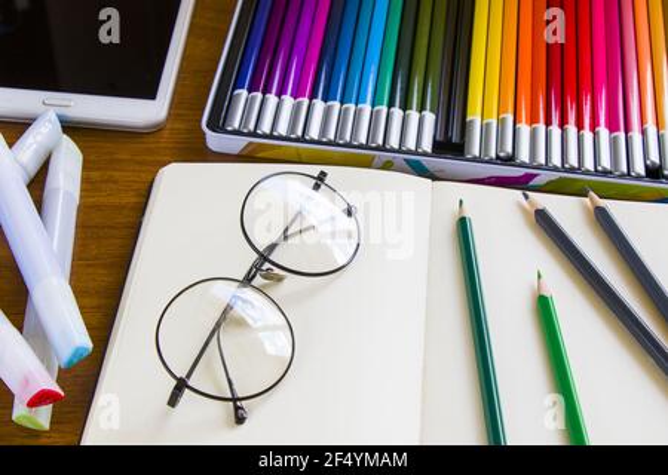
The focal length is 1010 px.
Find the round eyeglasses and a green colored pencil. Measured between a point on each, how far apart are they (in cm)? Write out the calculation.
Round eyeglasses: at (242, 312), depth ≈ 45.6 cm
Green colored pencil: at (481, 331), depth ≈ 44.4 cm
Gap in the image plane ≈ 10.7 cm
Depth gap = 45.6 - 44.4 = 1.2 cm
Distance = √(gap in the image plane² + depth gap²) = √(10.7² + 1.2²) = 10.8 cm
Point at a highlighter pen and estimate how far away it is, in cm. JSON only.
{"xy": [63, 247], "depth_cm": 46.0}
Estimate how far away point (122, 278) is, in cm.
46.5
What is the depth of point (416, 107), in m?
0.502
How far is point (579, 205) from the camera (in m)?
0.495
